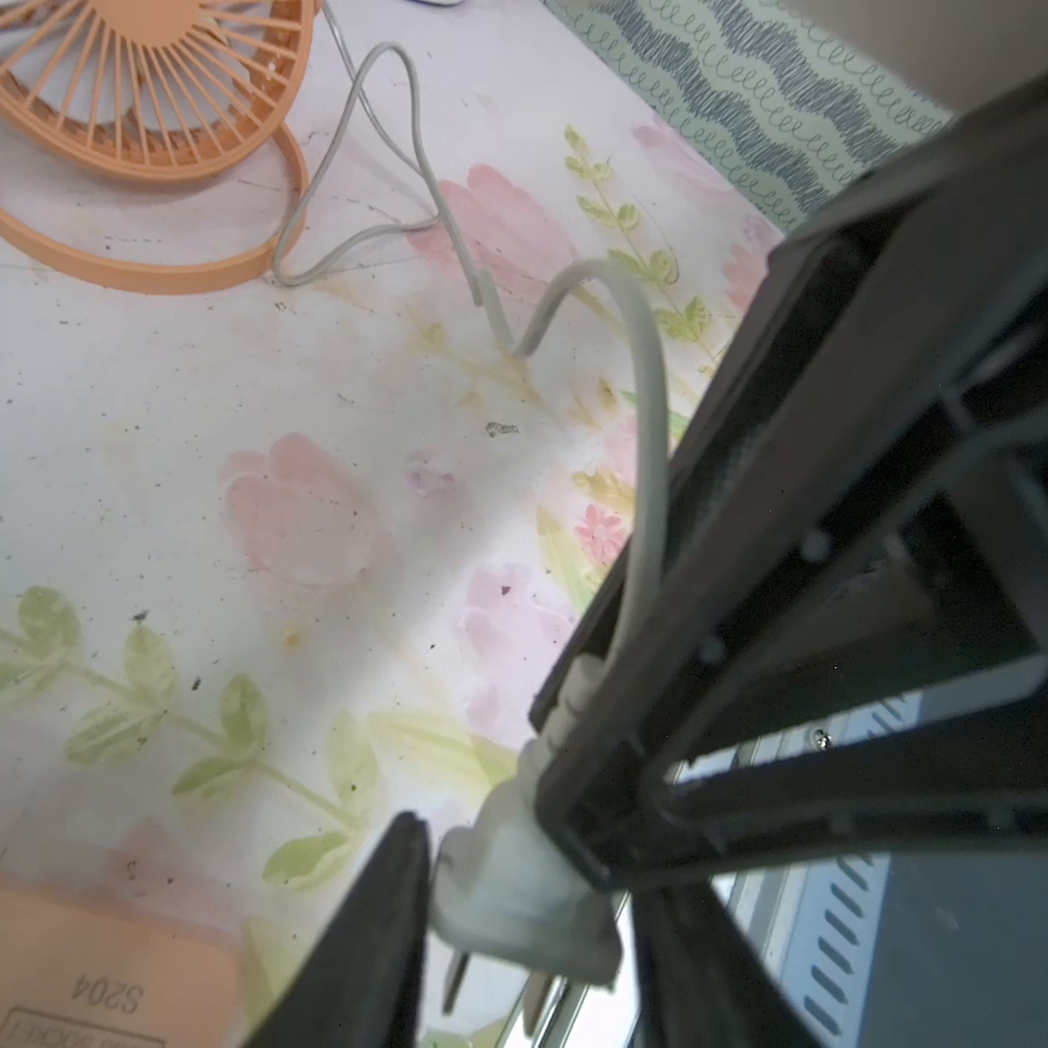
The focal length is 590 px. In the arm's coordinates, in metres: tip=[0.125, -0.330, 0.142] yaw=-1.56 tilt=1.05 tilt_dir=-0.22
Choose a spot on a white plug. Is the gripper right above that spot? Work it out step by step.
White plug: at (549, 929)
Where the gripper would land: (528, 843)
Error right in the picture ≈ -0.001 m
Error up in the picture ≈ -0.011 m
Picture right, in the arm's axes = (cos(yaw), sin(yaw)) = (cos(-1.56), sin(-1.56)) = (0.011, -1.000)
Picture up, in the arm's axes = (-sin(yaw), cos(yaw)) = (1.000, 0.011)
Move = error right · picture right + error up · picture up = -0.001 · (0.011, -1.000) + (-0.011) · (1.000, 0.011) = (-0.011, 0.001) m
Goal = tip + move = (0.125, -0.330) + (-0.011, 0.001) = (0.114, -0.329) m
Distance to move = √((-0.011)² + 0.001²) = 0.011 m
Lined up (within 0.02 m)? 0.011 < 0.02, so yes
